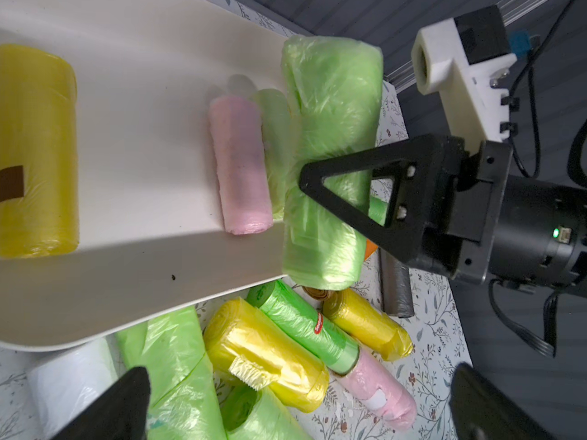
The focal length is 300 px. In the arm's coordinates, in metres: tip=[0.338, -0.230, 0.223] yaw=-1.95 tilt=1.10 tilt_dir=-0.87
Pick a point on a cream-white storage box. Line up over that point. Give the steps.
Cream-white storage box: pixel (145, 55)
Going straight down, the gripper lands at: (116, 369)
Gap right in the picture ≈ -0.037 m (as if seen from straight overhead; perspective puts the point's pixel right of the landing spot)
Gap up in the picture ≈ 0.268 m
Picture right, in the arm's axes = (cos(yaw), sin(yaw)) = (cos(-1.95), sin(-1.95)) = (-0.370, -0.929)
Picture up, in the arm's axes = (-sin(yaw), cos(yaw)) = (0.929, -0.370)
Move = gap right · picture right + gap up · picture up = -0.037 · (-0.370, -0.929) + 0.268 · (0.929, -0.370) = (0.263, -0.065) m
Target = tip + move = (0.338, -0.230) + (0.263, -0.065) = (0.601, -0.295) m
Distance to move = √(0.263² + (-0.065)²) = 0.271 m
Lined up before moving (within 0.02 m)? 0.271 ≥ 0.02, so no
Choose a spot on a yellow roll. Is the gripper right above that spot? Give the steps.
Yellow roll: pixel (32, 149)
Going straight down, the gripper lands at: (116, 369)
Gap right in the picture ≈ -0.087 m
Gap up in the picture ≈ 0.119 m
Picture right, in the arm's axes = (cos(yaw), sin(yaw)) = (cos(-1.95), sin(-1.95)) = (-0.370, -0.929)
Picture up, in the arm's axes = (-sin(yaw), cos(yaw)) = (0.929, -0.370)
Move = gap right · picture right + gap up · picture up = -0.087 · (-0.370, -0.929) + 0.119 · (0.929, -0.370) = (0.143, 0.037) m
Target = tip + move = (0.338, -0.230) + (0.143, 0.037) = (0.481, -0.193) m
Distance to move = √(0.143² + 0.037²) = 0.148 m
Lined up (within 0.02 m)? 0.148 ≥ 0.02, so no
